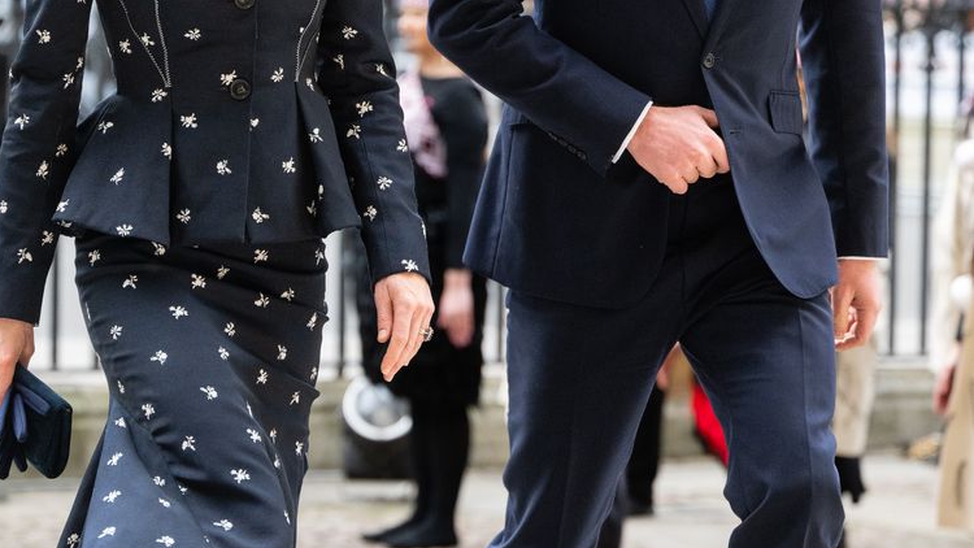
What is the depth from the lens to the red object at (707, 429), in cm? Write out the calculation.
Opposite edges: (691, 386), (725, 467)
Real span across the view ~ 27.6 cm
Span in pixels = sqrt((725 - 691)**2 + (467 - 386)**2) = 88 px
Focal length ~ 5190 px
Distance from the camera = focal length * real span / span in pixels = 5190 * 27.6 / 88 = 1627.8 cm
